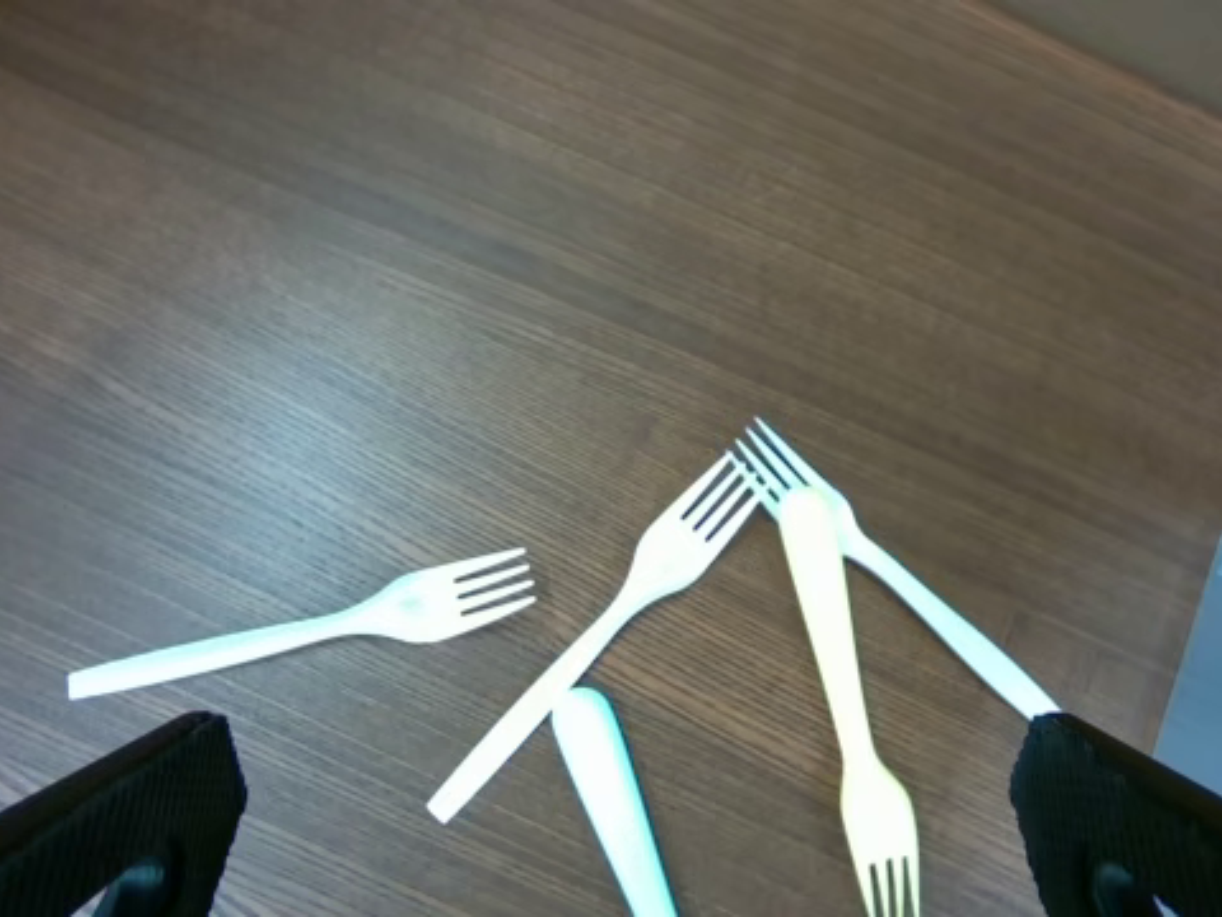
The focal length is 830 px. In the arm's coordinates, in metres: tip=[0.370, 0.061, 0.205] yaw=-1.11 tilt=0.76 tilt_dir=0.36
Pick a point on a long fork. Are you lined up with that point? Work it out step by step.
Long fork: at (693, 531)
Spot straight below the gripper: (575, 724)
Error right in the image ≈ 0.044 m
Error up in the image ≈ 0.073 m
Image right, in the arm's axes = (cos(yaw), sin(yaw)) = (cos(-1.11), sin(-1.11)) = (0.445, -0.896)
Image up, in the arm's axes = (-sin(yaw), cos(yaw)) = (0.896, 0.445)
Move = error right · image right + error up · image up = 0.044 · (0.445, -0.896) + 0.073 · (0.896, 0.445) = (0.085, -0.007) m
Target = tip + move = (0.370, 0.061) + (0.085, -0.007) = (0.455, 0.054) m
Distance to move = √(0.085² + (-0.007)²) = 0.085 m
Lined up (within 0.02 m)? 0.085 ≥ 0.02, so no
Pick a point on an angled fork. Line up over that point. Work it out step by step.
Angled fork: at (444, 599)
Spot straight below the gripper: (575, 724)
Error right in the image ≈ -0.051 m
Error up in the image ≈ 0.044 m
Image right, in the arm's axes = (cos(yaw), sin(yaw)) = (cos(-1.11), sin(-1.11)) = (0.445, -0.896)
Image up, in the arm's axes = (-sin(yaw), cos(yaw)) = (0.896, 0.445)
Move = error right · image right + error up · image up = -0.051 · (0.445, -0.896) + 0.044 · (0.896, 0.445) = (0.017, 0.065) m
Target = tip + move = (0.370, 0.061) + (0.017, 0.065) = (0.387, 0.126) m
Distance to move = √(0.017² + 0.065²) = 0.067 m
Lined up before moving (within 0.02 m)? 0.067 ≥ 0.02, so no
